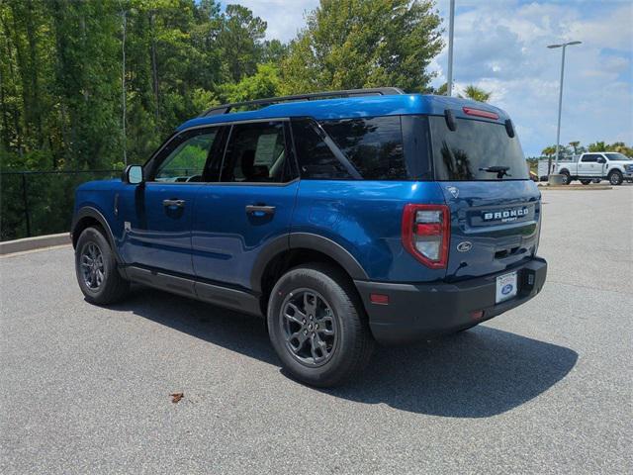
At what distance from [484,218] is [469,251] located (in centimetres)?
27

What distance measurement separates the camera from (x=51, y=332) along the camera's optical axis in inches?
179

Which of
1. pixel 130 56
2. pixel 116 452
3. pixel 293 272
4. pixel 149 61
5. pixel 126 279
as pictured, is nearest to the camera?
pixel 116 452

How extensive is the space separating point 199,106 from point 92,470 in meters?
37.9

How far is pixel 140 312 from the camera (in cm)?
520

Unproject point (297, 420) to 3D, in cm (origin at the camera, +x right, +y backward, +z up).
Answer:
(-12, -301, -110)

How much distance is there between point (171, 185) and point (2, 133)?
36.5ft

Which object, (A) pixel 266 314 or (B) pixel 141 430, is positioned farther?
(A) pixel 266 314

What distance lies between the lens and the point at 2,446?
107 inches

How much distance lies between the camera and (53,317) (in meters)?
4.99

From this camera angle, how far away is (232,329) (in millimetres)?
4711

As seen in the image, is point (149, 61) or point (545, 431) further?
point (149, 61)

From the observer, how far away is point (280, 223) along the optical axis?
11.5 feet

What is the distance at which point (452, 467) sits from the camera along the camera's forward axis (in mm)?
2525

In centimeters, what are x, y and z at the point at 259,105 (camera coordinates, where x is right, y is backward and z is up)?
(-50, -443, 117)

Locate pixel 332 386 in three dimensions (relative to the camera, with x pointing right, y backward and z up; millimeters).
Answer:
(110, -3391, -1008)

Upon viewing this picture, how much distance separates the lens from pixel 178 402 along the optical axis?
126 inches

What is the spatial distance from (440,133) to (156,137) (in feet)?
67.5

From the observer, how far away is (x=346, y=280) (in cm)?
331

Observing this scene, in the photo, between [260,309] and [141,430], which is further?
[260,309]

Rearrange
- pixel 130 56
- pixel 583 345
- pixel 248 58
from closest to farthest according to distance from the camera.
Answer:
1. pixel 583 345
2. pixel 130 56
3. pixel 248 58

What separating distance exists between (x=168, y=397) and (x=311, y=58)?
81.4 feet

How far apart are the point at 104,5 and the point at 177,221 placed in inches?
438
